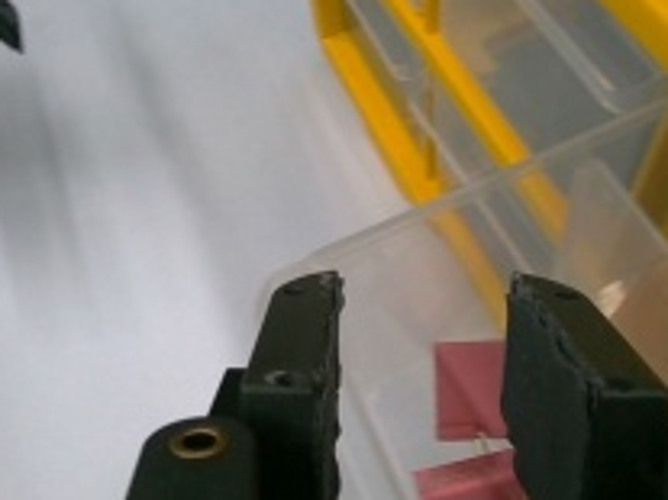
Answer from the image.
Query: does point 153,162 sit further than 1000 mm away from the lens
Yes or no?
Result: No.
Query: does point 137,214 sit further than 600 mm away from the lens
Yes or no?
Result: No.
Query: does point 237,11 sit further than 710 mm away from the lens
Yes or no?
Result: No.
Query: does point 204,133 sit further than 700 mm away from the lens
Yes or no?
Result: No.
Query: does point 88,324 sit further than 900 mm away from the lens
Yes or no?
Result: No.
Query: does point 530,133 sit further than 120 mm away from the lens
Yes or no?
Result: Yes.
